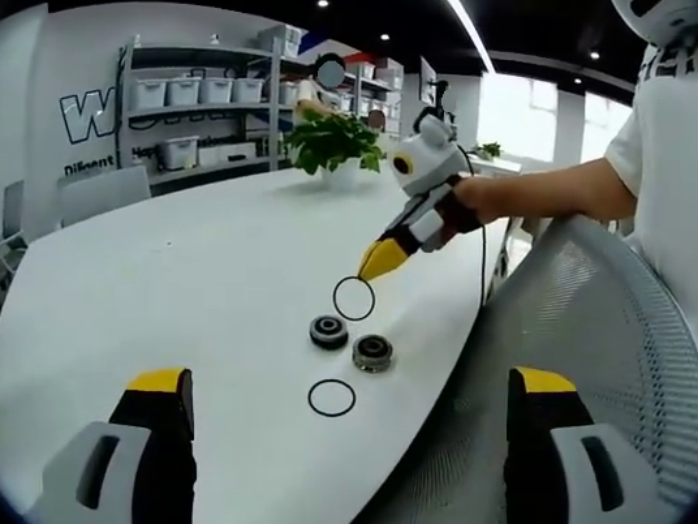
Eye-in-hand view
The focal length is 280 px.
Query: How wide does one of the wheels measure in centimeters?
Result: 4.1 centimeters
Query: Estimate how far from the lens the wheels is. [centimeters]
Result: 28.7 centimeters
